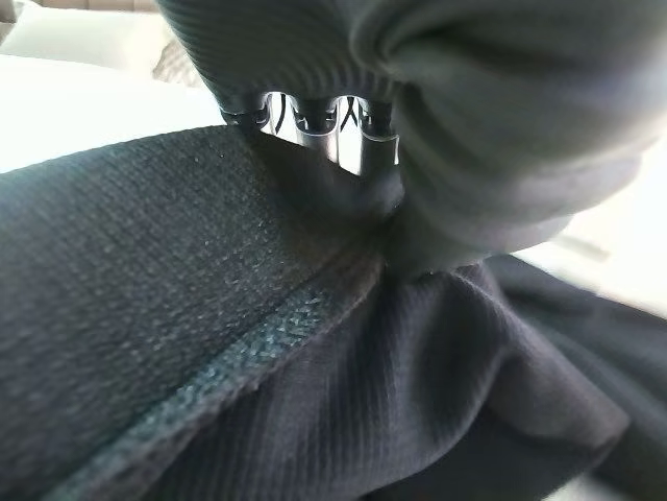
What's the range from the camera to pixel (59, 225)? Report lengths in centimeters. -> 7.2
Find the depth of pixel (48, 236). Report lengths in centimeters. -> 7.0
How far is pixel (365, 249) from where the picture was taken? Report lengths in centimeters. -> 8.4
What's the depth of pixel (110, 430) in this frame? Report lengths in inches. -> 2.4
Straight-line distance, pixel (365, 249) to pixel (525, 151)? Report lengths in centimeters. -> 4.0
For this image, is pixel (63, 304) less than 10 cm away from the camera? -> yes
